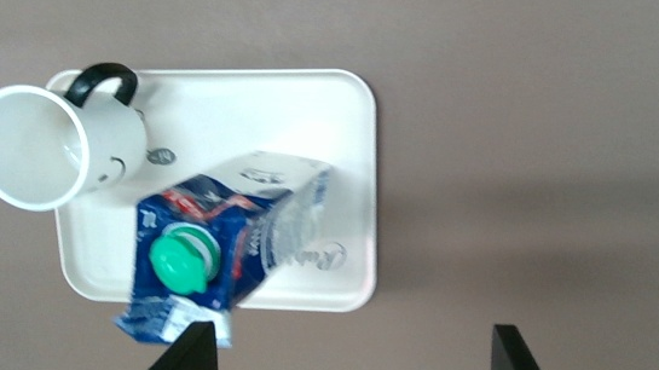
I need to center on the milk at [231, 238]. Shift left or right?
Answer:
Left.
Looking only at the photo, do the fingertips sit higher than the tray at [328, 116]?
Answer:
No.
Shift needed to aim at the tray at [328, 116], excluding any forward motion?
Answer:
Left: 1.6 inches / up: 2.9 inches.
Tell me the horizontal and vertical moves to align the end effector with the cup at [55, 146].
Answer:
Left: 11.3 inches / up: 1.9 inches.
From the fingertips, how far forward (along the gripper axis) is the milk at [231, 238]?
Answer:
About 3.2 inches.
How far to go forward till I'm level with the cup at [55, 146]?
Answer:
About 10.4 inches.
